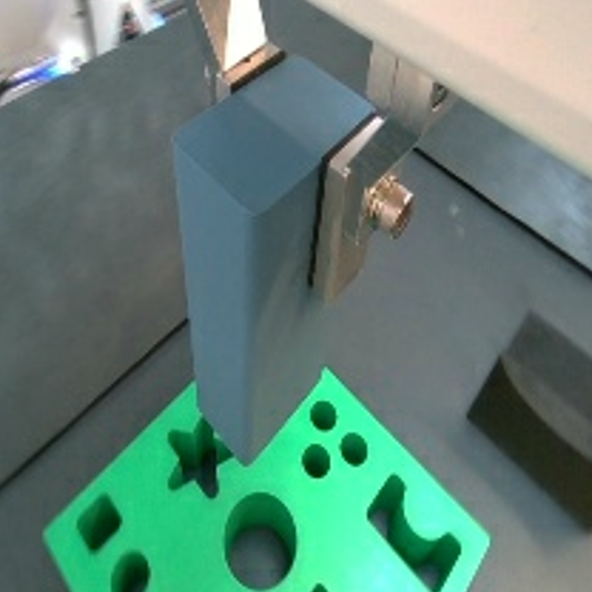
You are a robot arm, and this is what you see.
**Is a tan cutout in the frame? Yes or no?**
no

**Which is nearer in depth, the star cutout or the surface at (508, 200)? Write "can't see it" for anything that's not in the picture.**
star cutout

**Length of the straight line joining the green shape board near (271, 539) and the surface at (226, 496), in millimetres? Digits only. Write "can't see it" for anything that's not in the picture.**
59

